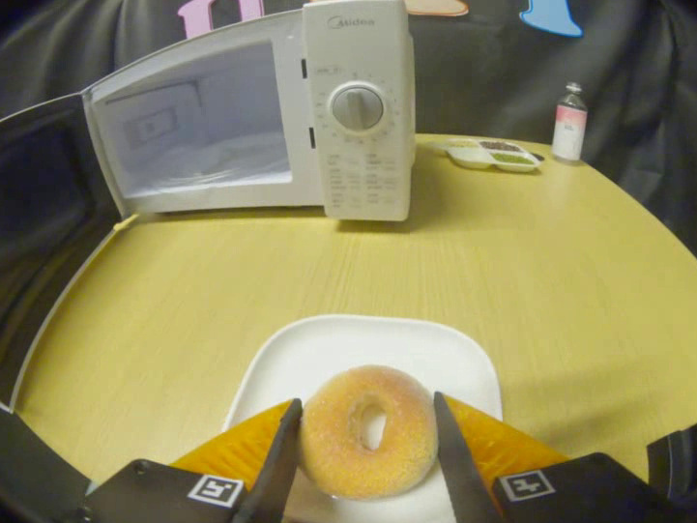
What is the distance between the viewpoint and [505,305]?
0.198 metres

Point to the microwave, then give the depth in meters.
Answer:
(286, 115), 0.265 meters

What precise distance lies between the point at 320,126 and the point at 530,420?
0.277m

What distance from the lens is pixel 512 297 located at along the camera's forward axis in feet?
0.668

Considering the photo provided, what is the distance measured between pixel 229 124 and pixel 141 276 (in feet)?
0.700

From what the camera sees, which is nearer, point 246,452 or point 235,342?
point 246,452

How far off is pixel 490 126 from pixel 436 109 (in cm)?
12.6

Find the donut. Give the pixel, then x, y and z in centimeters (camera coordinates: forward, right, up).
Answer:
(369,429), at (12.2, 0.9, -8.7)

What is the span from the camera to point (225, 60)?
0.788 ft

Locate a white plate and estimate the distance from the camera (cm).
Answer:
(363, 346), 17.9 cm

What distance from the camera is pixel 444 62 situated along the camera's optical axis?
1.598ft

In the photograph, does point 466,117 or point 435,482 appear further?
point 466,117

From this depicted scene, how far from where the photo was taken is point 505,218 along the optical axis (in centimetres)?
29.5

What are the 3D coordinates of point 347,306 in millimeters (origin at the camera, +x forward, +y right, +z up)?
(213, -1, -36)

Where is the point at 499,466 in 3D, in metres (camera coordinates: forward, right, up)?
(0.070, 0.048, -0.075)

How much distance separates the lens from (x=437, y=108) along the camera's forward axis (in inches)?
22.26

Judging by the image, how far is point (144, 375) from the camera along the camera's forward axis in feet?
0.559

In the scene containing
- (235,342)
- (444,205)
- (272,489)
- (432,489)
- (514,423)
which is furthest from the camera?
(444,205)

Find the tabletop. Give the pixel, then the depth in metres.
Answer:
(519, 269), 0.229 metres

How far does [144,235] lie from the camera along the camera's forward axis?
0.338 meters

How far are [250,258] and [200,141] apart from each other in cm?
19.0
